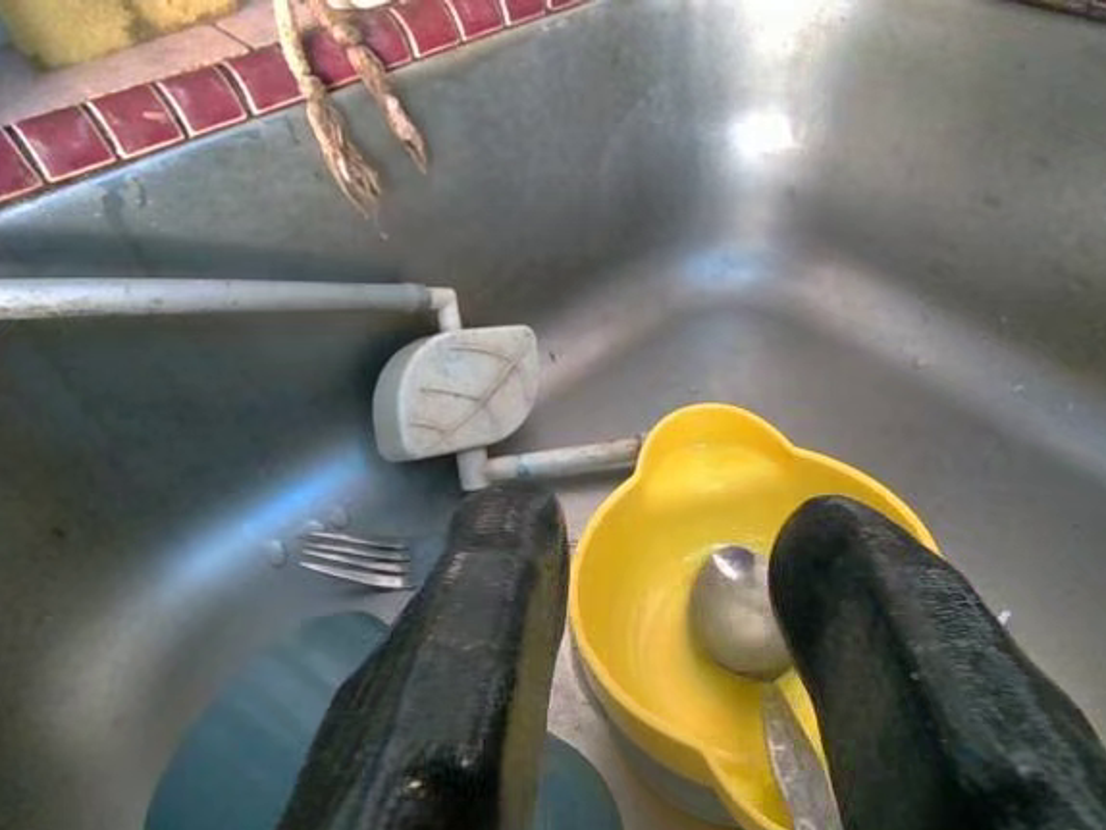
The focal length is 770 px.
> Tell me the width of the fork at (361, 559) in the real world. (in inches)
0.7 in.
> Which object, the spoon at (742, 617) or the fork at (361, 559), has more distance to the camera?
The fork.
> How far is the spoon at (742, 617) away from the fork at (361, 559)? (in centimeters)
14.7 cm.
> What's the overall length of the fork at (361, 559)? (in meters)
0.044 m.
